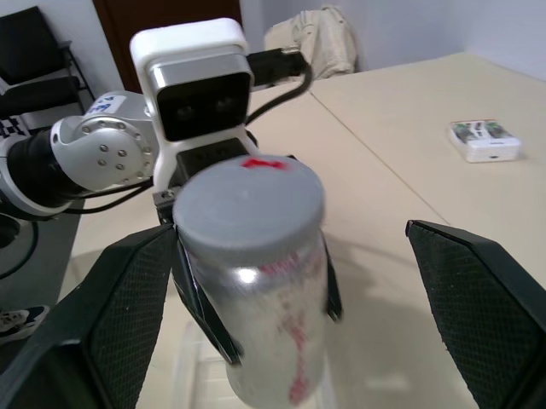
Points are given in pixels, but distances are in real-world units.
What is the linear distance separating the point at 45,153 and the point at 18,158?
0.021 meters

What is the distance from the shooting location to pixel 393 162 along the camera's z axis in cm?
44.9

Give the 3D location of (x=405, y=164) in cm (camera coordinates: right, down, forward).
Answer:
(18.1, -5.1, 44.3)

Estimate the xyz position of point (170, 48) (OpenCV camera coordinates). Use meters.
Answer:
(-0.037, -0.059, 0.128)

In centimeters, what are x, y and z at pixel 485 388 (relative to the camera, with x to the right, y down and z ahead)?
(4.4, 3.8, 6.8)

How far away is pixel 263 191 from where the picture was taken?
0.341 feet

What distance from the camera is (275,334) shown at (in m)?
0.110

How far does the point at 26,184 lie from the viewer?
0.231 m

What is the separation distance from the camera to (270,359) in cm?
11.8

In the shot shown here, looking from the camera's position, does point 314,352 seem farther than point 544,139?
No

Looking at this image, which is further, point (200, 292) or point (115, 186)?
point (115, 186)

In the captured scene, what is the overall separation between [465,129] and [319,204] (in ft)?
1.452

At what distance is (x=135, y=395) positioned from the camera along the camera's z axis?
0.227 feet

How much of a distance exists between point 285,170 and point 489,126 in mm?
457

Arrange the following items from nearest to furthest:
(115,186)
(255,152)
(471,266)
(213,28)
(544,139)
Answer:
(471,266) < (213,28) < (255,152) < (115,186) < (544,139)

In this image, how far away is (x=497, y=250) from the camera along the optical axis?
7.3 centimetres

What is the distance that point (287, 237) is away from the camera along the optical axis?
0.092 meters

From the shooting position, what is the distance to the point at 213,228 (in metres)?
0.094

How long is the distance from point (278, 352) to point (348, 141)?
1.404 ft

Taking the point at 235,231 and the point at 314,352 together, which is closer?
the point at 235,231

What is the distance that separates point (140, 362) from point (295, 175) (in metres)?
0.067

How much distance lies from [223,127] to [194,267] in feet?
0.275

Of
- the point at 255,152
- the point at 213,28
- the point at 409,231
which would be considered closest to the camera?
the point at 409,231
